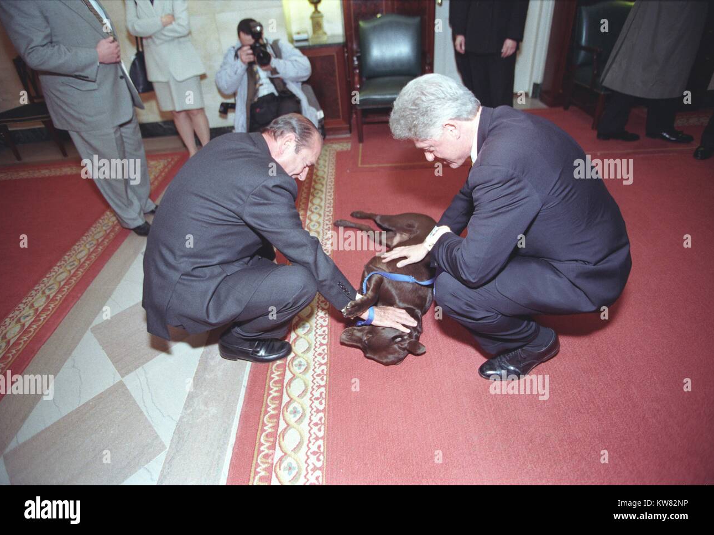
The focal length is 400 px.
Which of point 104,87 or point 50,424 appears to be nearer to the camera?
point 50,424

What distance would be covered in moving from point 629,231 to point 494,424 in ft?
5.96

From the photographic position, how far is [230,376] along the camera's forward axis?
1.96 meters

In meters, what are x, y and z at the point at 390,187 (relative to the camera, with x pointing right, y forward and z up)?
(0.28, 3.40, 0.69)

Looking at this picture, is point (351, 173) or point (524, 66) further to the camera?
point (524, 66)

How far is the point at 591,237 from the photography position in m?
1.46

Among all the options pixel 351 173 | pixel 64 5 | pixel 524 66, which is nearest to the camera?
pixel 64 5

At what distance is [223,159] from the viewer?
4.96 ft

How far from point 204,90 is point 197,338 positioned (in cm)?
339

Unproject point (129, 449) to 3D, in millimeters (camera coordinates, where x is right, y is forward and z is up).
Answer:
(-960, 1675, -769)

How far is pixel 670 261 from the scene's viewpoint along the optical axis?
7.79ft

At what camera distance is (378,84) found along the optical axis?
411 centimetres

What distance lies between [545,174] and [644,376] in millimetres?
1130

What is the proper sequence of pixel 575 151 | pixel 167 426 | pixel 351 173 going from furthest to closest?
1. pixel 351 173
2. pixel 167 426
3. pixel 575 151

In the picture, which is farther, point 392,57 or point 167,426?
point 392,57

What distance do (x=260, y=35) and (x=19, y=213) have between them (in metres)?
2.64

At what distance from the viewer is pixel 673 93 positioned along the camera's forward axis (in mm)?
3379

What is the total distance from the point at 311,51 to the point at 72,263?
2928mm

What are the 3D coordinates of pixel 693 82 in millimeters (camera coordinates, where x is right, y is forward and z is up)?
(3267, 3863, 1795)

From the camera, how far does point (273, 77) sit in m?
3.39

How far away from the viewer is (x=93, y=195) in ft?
12.2

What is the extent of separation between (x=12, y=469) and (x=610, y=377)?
258 centimetres

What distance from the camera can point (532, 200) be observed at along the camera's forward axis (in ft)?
4.34
